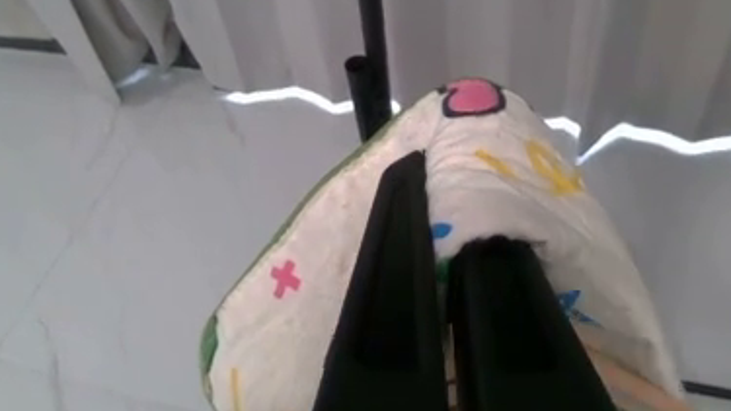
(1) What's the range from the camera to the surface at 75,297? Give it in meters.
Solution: It's roughly 1.375 meters from the lens.
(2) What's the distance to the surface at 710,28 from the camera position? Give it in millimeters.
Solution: Depth: 1185 millimeters.
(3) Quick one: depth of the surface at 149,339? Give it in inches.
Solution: About 51.0 inches from the camera.
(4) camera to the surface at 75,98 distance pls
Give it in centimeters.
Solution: Approximately 175.9 centimeters.
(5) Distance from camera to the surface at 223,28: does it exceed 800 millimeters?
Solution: Yes
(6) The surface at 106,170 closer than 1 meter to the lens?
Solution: No
